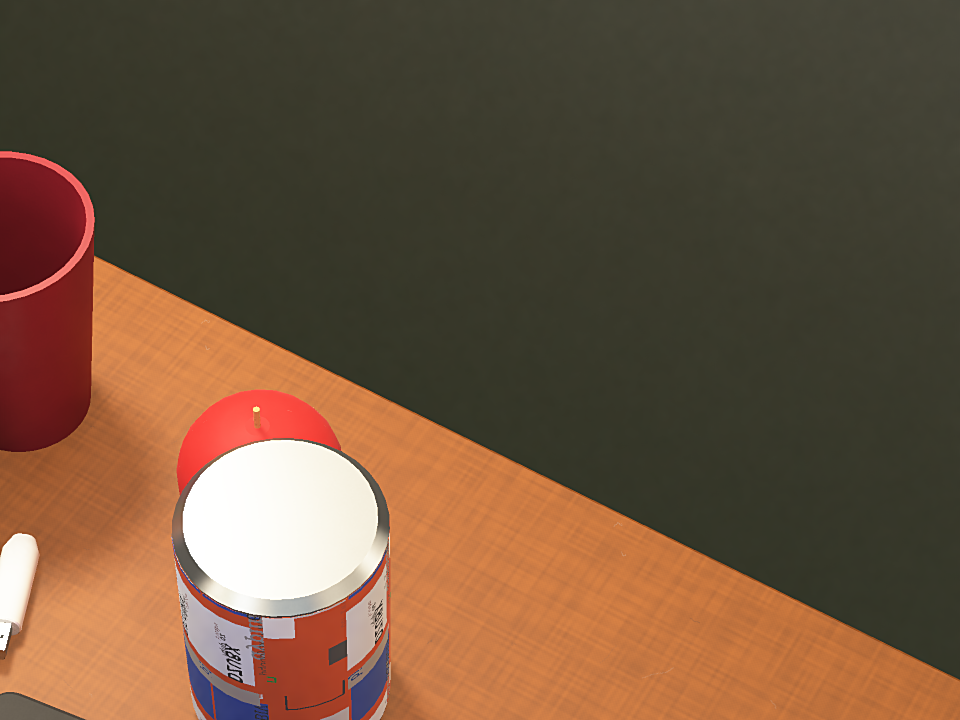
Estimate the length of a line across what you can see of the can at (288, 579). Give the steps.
Physical size: about 7.2 cm
Opposite edges: (177, 579), (389, 579)
Size in the image = 389 - 177 = 212 px
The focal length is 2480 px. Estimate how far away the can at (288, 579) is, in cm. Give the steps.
Distance = focal length * physical size / size in the image = 2480 * 7.2 / 212 = 84.2 cm
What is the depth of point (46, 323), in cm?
92.5
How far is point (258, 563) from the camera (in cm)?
82.9
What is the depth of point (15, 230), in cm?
97.4
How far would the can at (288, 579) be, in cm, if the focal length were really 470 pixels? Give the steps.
Distance = focal length * physical size / size in the image = 470 * 7.2 / 212 = 16.0 cm
